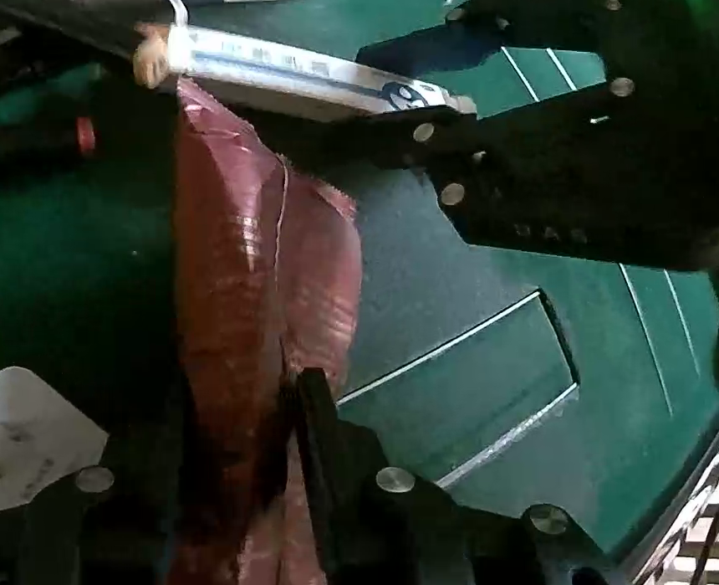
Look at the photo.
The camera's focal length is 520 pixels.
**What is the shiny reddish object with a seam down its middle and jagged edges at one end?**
A foil packet or wrapper

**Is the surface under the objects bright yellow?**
No, it's green

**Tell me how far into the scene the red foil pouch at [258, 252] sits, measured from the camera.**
approx. 10.7cm

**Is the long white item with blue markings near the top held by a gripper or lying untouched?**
It is held in the dark jaws of a gripper.

